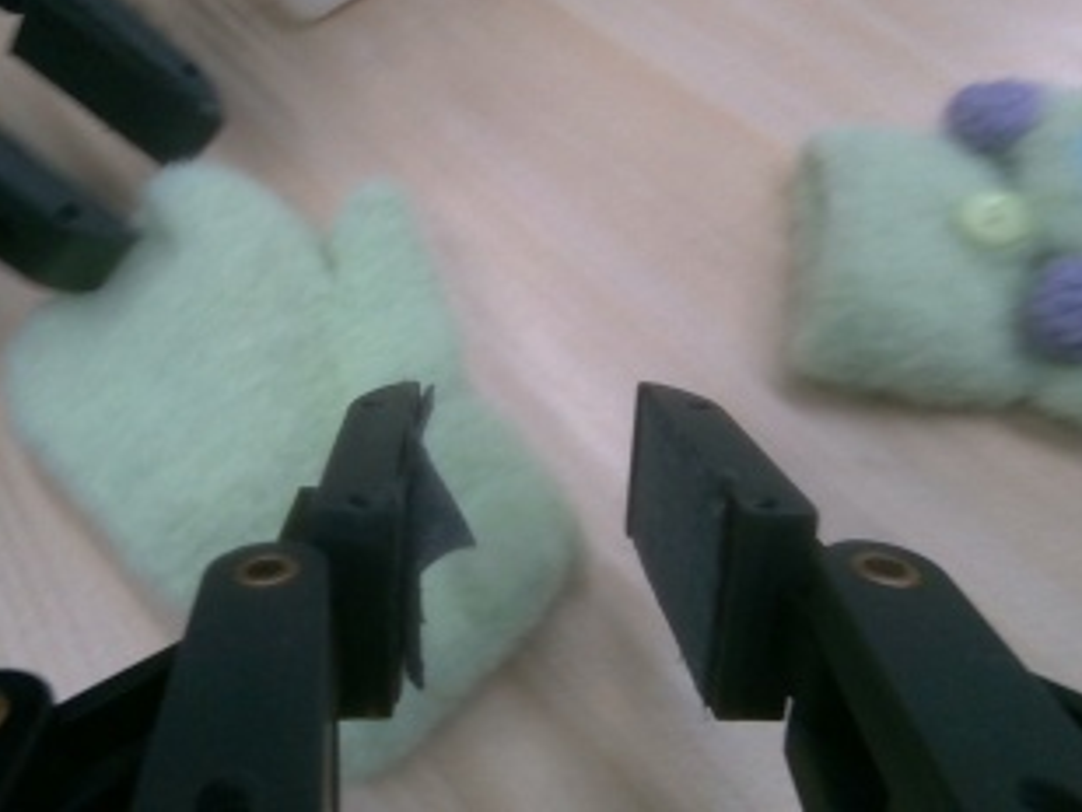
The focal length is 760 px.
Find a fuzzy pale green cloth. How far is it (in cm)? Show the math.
Position in the image: (187, 372)
Endpoints: (158, 590), (443, 306)
Size in the image = √((443 - 158)² + (590 - 306)²) = 402 px
Physical size ≈ 7.1 cm
Distance from the camera = focal length × physical size / size in the image = 760 × 7.1 / 402 = 13.4 cm
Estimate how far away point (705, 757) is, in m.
0.118
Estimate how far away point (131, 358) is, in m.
0.139
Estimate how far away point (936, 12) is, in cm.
18.1
